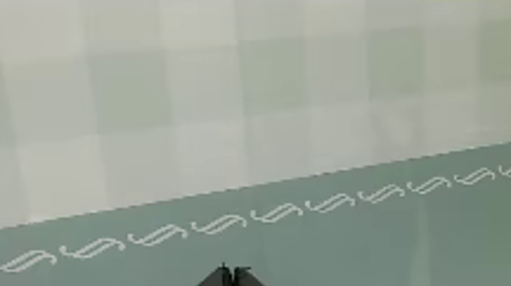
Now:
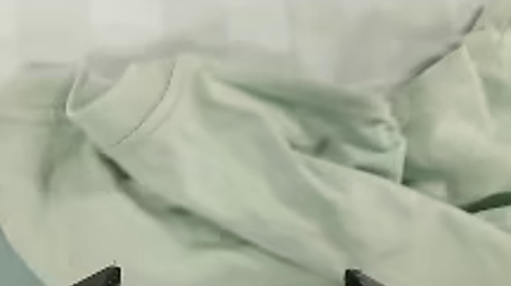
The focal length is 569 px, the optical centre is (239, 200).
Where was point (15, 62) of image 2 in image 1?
out of view
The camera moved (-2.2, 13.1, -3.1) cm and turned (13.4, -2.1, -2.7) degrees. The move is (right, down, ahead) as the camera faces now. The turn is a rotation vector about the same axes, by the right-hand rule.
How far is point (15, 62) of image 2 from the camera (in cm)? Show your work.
Same point in image 1: out of view, so can't triangulate
Depth ≈ 29.1 cm
